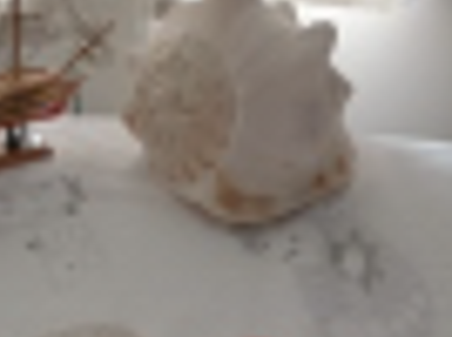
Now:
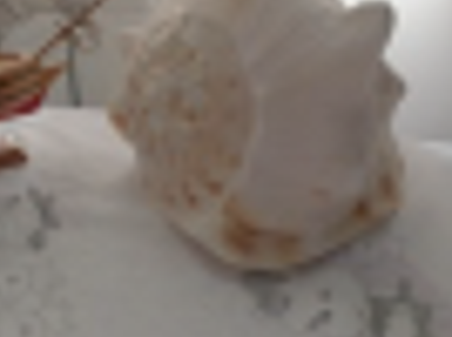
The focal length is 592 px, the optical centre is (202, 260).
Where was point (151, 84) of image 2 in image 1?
[157, 89]
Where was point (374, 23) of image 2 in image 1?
[322, 36]
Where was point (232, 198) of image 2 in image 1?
[222, 171]
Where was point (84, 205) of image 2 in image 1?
[104, 184]
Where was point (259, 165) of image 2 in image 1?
[241, 144]
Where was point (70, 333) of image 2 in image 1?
[106, 268]
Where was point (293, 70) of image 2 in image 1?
[264, 74]
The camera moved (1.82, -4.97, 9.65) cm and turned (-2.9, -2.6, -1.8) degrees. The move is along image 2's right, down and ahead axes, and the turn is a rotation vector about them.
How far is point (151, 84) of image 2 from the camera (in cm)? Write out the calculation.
In image 1: (157, 89)
Lens distortion: too large to triangulate
Depth by eye ≈ 32.7 cm
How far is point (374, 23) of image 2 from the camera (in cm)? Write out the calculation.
In image 1: (322, 36)
Lens distortion: too large to triangulate
Depth by eye ≈ 24.9 cm
